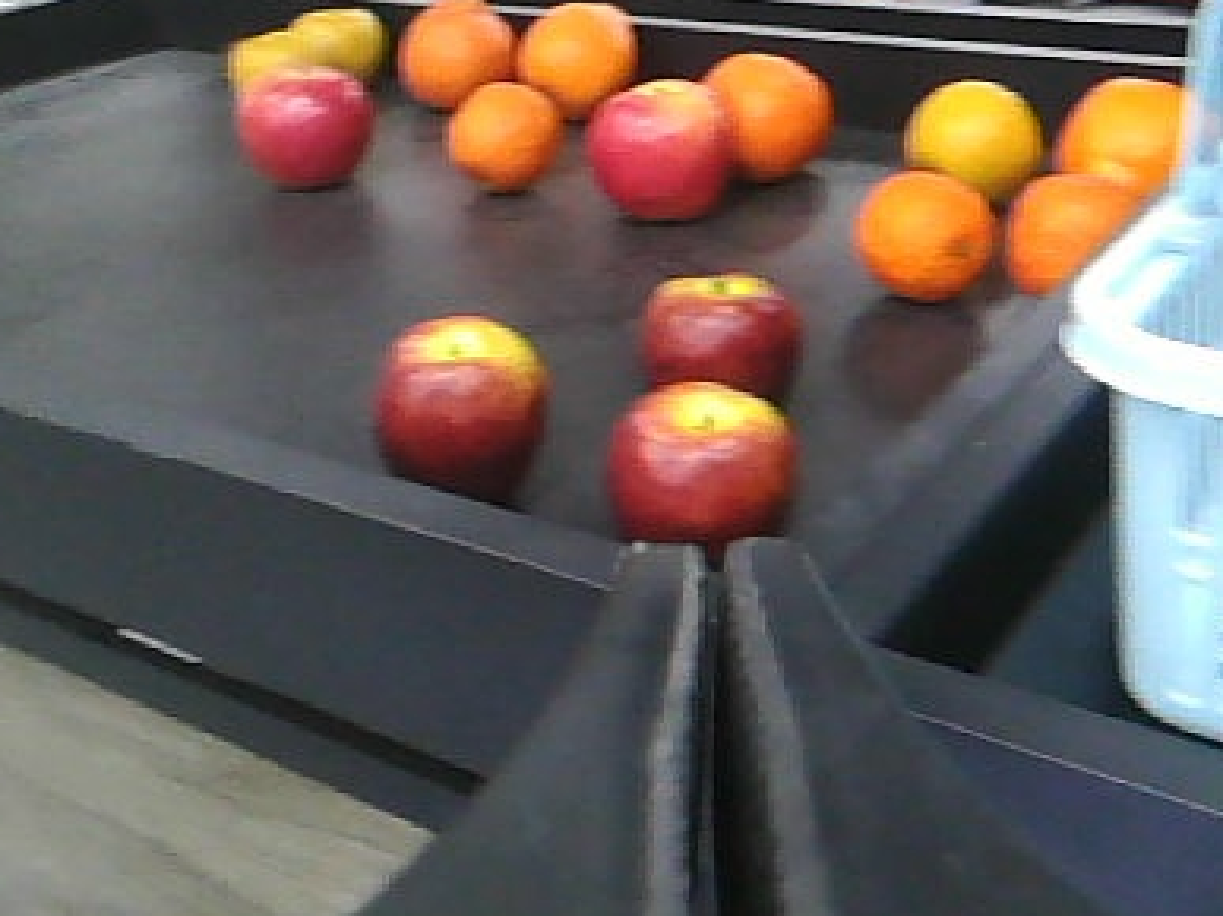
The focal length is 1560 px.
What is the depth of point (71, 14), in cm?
153.7
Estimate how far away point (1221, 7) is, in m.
0.526
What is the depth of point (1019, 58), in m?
1.127
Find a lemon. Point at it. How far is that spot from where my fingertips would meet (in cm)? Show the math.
Where the fingertips would meet: at (705, 665), depth: about 12.0 cm
Lemon: at (971, 131), depth: about 98.0 cm
Ahead = object depth - fingertip depth = 98.0 - 12.0 = 86.0 cm
Right of the fingertips: about 16.8 cm
Down from the fingertips: about -12.1 cm
Distance = sqrt(ahead^2 + right^2 + down^2) = sqrt(86.0^2 + 16.8^2 + (-12.1)^2) = 88.5 cm
